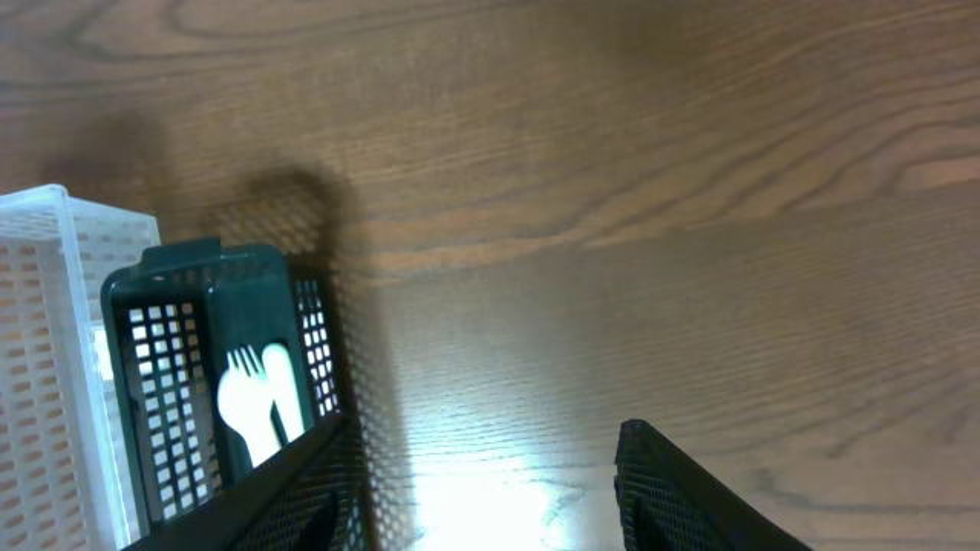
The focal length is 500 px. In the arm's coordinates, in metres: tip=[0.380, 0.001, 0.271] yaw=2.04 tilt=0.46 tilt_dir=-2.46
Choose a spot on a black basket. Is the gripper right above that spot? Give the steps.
Black basket: at (209, 299)
Spot straight below the gripper: (524, 326)
Error right in the picture ≈ -0.251 m
Error up in the picture ≈ 0.017 m
Picture right, in the arm's axes = (cos(yaw), sin(yaw)) = (cos(2.04), sin(2.04)) = (-0.452, 0.892)
Picture up, in the arm's axes = (-sin(yaw), cos(yaw)) = (-0.892, -0.452)
Move = error right × picture right + error up × picture up = -0.251 × (-0.452, 0.892) + 0.017 × (-0.892, -0.452) = (0.098, -0.232) m
New position = tip + move = (0.380, 0.001) + (0.098, -0.232) = (0.478, -0.231) m
Length of the move = √(0.098² + (-0.232)²) = 0.252 m
Lined up (within 0.02 m)? 0.252 ≥ 0.02, so no
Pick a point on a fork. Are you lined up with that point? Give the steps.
Fork: at (242, 384)
Spot straight below the gripper: (524, 326)
Error right in the picture ≈ -0.219 m
Error up in the picture ≈ -0.048 m
Picture right, in the arm's axes = (cos(yaw), sin(yaw)) = (cos(2.04), sin(2.04)) = (-0.452, 0.892)
Picture up, in the arm's axes = (-sin(yaw), cos(yaw)) = (-0.892, -0.452)
Move = error right × picture right + error up × picture up = -0.219 × (-0.452, 0.892) + (-0.048) × (-0.892, -0.452) = (0.142, -0.174) m
New position = tip + move = (0.380, 0.001) + (0.142, -0.174) = (0.522, -0.173) m
Length of the move = √(0.142² + (-0.174)²) = 0.225 m
Lined up (within 0.02 m)? 0.225 ≥ 0.02, so no
